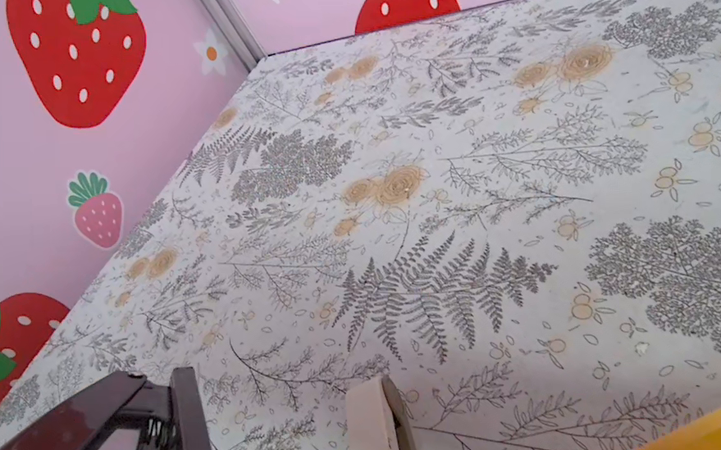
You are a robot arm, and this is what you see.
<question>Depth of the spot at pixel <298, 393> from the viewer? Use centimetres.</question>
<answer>37.9 cm</answer>
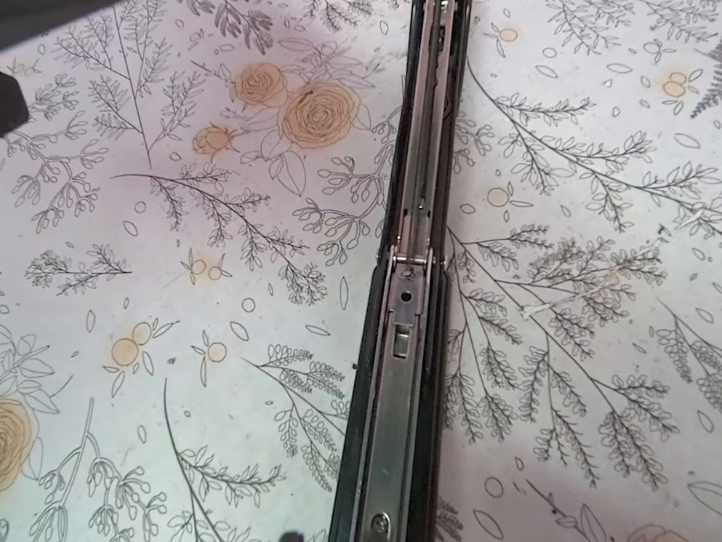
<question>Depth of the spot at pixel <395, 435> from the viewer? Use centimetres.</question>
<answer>15.8 cm</answer>
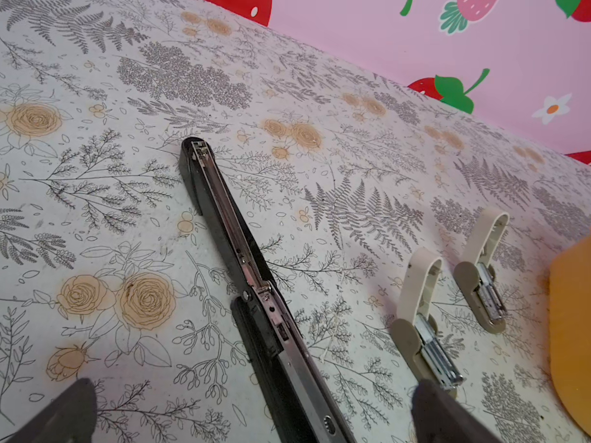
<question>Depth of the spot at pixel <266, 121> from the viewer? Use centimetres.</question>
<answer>38.6 cm</answer>
